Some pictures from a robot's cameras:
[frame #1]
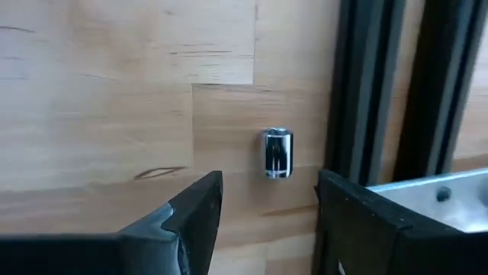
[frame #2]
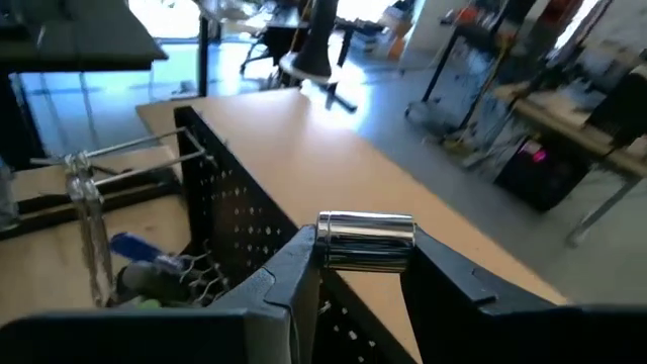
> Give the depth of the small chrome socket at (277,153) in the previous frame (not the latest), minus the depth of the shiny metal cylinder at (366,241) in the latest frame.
3.3 centimetres
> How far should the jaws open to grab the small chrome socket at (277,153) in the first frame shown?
1.6 centimetres
